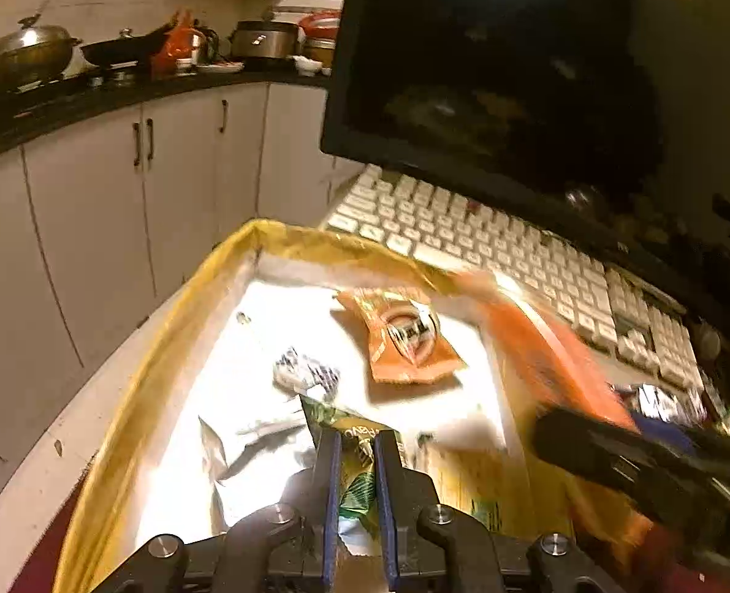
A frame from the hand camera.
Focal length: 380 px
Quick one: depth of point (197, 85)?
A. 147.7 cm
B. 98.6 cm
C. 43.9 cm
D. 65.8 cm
B
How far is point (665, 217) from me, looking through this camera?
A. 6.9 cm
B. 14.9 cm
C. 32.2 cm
C
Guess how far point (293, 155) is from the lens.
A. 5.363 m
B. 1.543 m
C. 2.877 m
B
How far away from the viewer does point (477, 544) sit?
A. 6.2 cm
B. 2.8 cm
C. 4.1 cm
A
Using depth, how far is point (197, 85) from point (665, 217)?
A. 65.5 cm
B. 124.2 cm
B
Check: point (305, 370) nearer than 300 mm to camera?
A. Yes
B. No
A
